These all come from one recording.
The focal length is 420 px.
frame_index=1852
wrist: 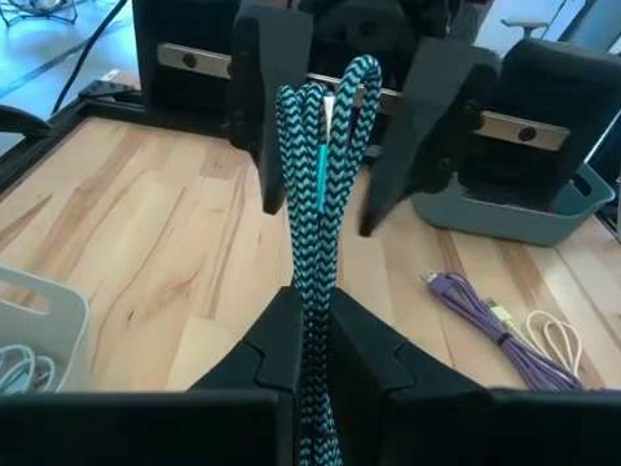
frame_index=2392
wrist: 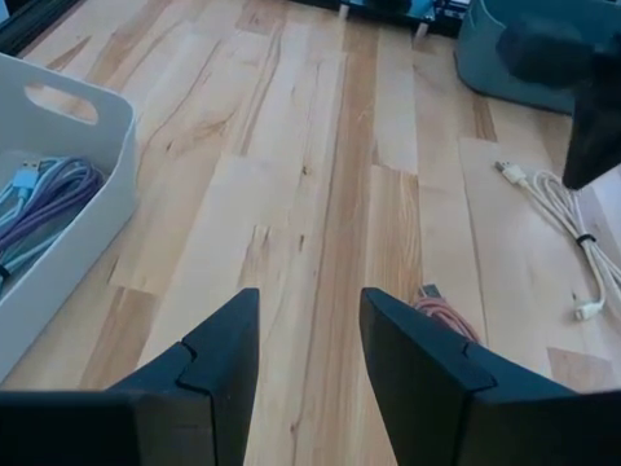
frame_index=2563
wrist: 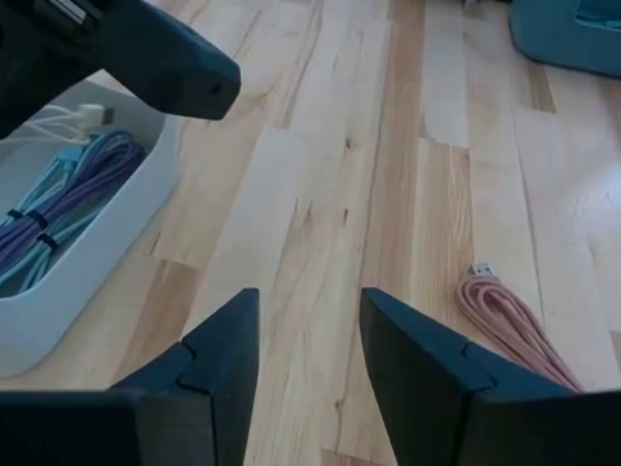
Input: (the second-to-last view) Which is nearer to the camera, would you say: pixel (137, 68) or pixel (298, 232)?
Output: I'd say pixel (298, 232).
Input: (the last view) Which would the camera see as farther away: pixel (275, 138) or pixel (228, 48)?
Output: It's pixel (228, 48).
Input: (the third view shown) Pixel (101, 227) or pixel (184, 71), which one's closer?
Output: Pixel (184, 71).
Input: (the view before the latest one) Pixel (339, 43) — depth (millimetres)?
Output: About 524 millimetres.
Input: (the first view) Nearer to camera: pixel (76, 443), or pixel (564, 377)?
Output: Should be pixel (76, 443).
